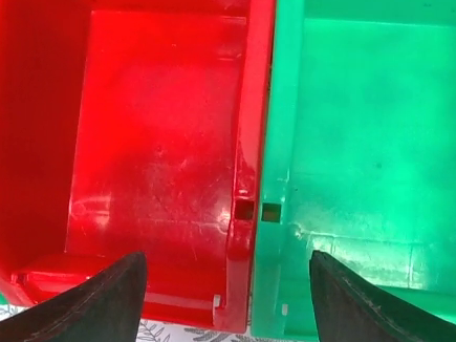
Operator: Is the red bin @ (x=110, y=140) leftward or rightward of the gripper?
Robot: Left, I think.
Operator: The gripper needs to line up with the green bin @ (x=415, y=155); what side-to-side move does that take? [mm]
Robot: It comes to 101mm to the right.
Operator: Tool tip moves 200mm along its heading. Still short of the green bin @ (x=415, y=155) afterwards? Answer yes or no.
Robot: no
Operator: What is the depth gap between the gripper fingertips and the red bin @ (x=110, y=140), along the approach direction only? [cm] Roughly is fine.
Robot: 10cm or so.
